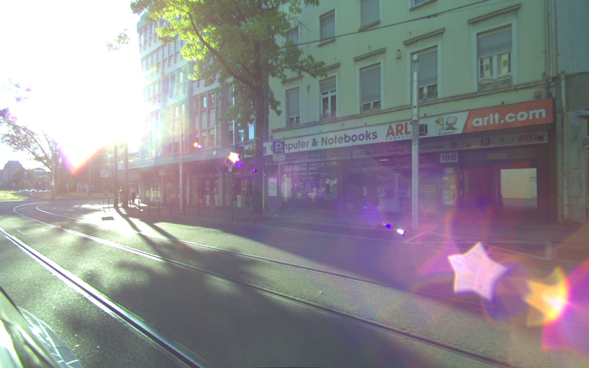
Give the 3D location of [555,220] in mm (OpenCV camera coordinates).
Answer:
(8846, 1221, 10203)

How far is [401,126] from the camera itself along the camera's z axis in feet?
39.9

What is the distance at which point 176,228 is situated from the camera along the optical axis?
10.6 m

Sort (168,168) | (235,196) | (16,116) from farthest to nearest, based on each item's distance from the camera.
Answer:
1. (16,116)
2. (168,168)
3. (235,196)

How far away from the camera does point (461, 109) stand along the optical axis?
10.8 m

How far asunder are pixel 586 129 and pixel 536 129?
1271 mm

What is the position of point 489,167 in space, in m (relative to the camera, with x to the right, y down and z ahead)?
(12.07, -0.92, 18.48)

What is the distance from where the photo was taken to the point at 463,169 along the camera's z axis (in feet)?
41.4

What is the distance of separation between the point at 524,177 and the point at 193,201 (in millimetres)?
31698

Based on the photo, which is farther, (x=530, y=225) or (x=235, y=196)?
(x=235, y=196)

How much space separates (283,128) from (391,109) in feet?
22.7

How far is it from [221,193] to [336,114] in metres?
11.2

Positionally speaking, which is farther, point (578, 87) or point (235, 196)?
point (235, 196)

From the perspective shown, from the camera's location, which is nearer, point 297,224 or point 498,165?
point 297,224

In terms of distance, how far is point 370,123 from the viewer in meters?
13.1

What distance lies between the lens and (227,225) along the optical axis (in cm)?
1116

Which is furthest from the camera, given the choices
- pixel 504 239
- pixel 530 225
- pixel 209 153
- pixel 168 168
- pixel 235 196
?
pixel 168 168

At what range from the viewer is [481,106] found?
34.0 ft

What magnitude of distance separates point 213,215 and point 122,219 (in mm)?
4090

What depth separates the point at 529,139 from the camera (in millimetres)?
11151

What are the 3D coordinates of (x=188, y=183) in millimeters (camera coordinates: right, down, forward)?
(-8711, 36, 26357)

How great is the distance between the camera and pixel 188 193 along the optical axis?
2634 centimetres

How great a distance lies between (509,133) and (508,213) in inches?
131
